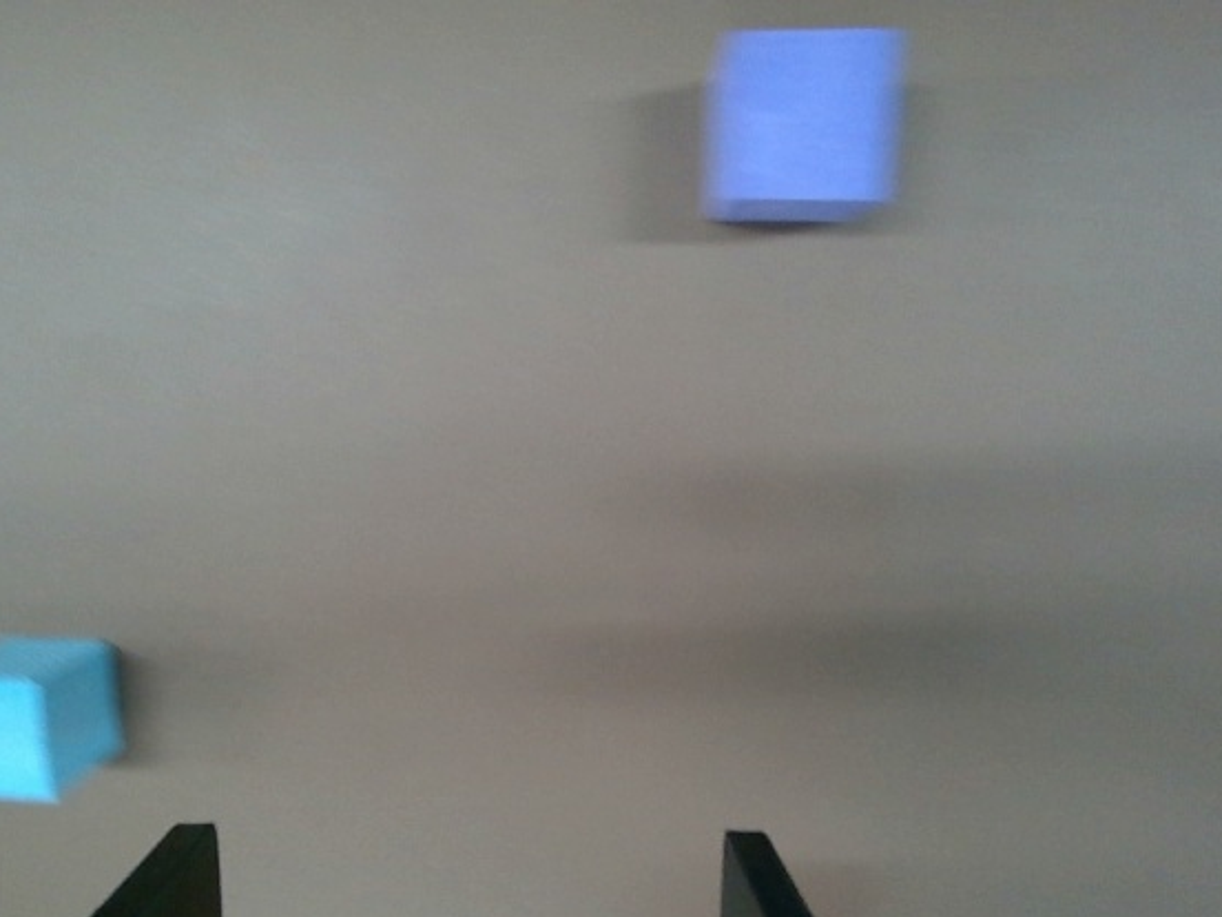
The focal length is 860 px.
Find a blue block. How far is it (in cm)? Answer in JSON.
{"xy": [16, 714], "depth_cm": 40.9}
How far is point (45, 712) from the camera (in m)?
0.41
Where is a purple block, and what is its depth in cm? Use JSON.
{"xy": [804, 125], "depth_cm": 32.3}
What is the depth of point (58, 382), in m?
0.43
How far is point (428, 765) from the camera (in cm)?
46.0
